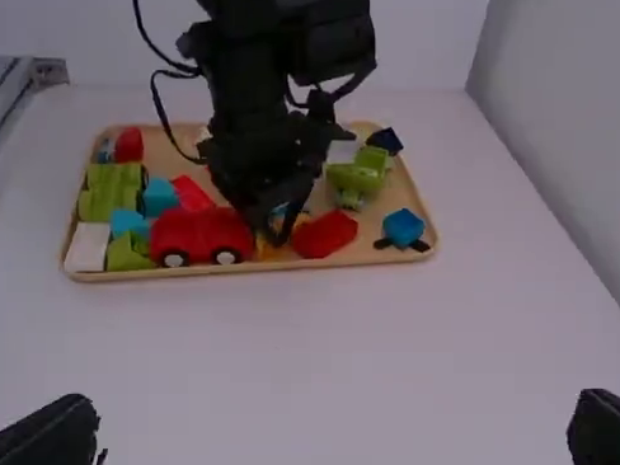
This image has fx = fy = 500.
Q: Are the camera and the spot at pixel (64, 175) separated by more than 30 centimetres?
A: yes
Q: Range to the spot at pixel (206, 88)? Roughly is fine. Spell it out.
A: seventy-seven centimetres
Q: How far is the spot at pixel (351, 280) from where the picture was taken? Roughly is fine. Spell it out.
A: forty-nine centimetres
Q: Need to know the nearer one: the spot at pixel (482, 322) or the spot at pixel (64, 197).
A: the spot at pixel (482, 322)
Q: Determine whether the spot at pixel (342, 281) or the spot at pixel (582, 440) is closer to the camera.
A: the spot at pixel (582, 440)
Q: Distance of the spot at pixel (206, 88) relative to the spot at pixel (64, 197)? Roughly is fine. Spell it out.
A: thirty centimetres
